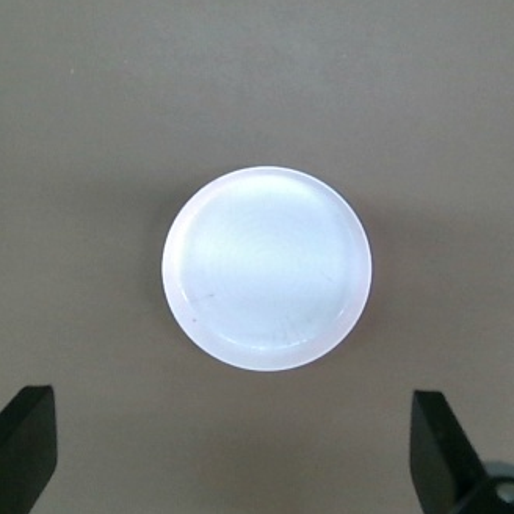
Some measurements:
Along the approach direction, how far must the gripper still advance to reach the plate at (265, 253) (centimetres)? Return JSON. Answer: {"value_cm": 38.2}
